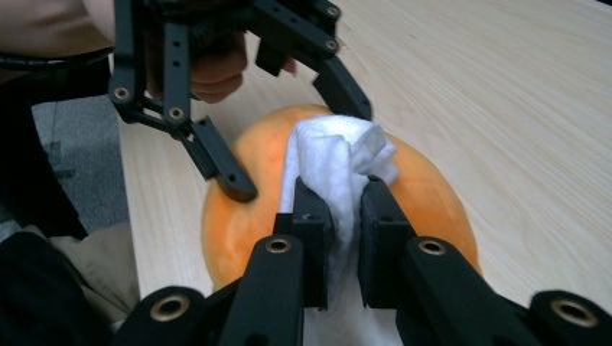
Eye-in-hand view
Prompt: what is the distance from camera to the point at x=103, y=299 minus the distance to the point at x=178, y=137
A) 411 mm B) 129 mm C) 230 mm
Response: B

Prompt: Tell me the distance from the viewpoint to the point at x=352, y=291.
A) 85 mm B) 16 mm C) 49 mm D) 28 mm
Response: A

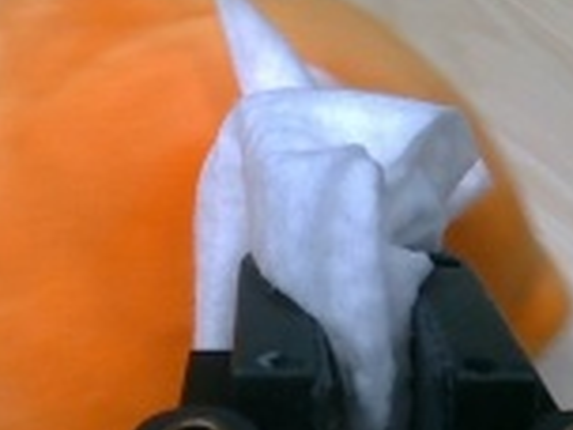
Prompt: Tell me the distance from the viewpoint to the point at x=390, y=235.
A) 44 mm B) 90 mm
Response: B

